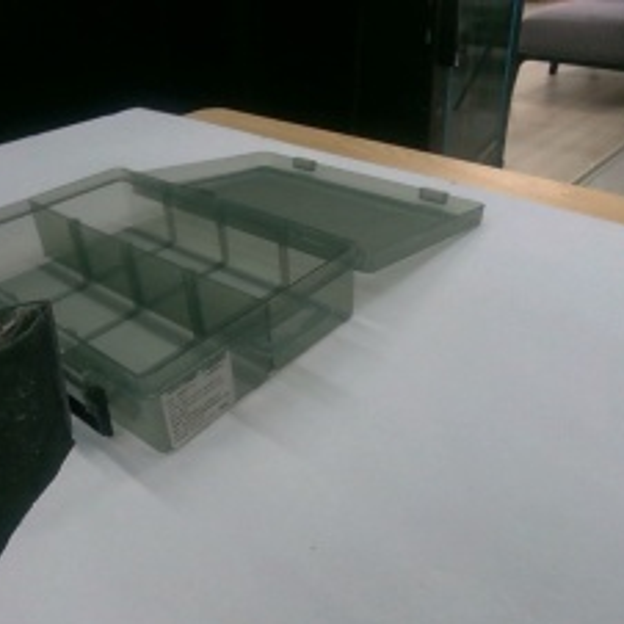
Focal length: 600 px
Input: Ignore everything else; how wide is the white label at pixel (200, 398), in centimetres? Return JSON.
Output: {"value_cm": 3.3}
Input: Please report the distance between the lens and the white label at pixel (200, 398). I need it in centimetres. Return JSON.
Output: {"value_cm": 23.7}
